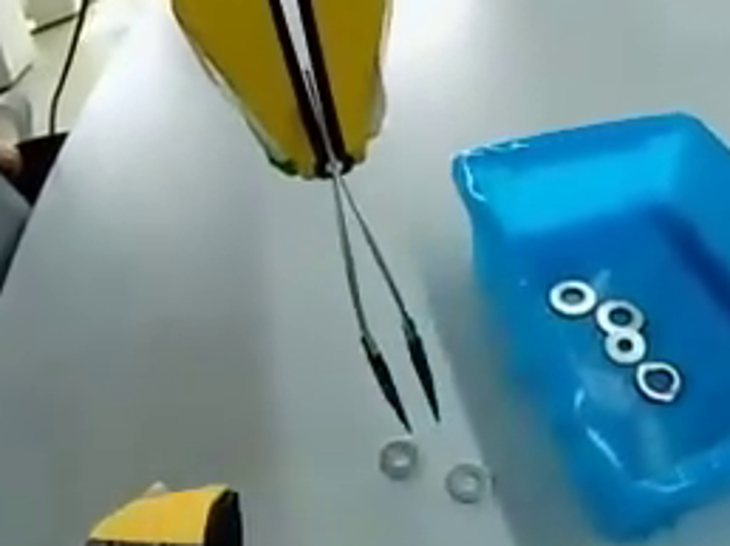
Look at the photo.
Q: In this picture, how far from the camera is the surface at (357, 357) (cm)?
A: About 24.7 centimetres
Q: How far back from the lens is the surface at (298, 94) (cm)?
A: About 11.4 centimetres
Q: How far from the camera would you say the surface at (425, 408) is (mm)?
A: About 224 millimetres
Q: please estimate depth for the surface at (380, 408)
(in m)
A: About 0.228 metres
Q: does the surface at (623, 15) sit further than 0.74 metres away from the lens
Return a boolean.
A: False
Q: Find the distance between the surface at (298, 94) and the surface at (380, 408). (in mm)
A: About 144 millimetres
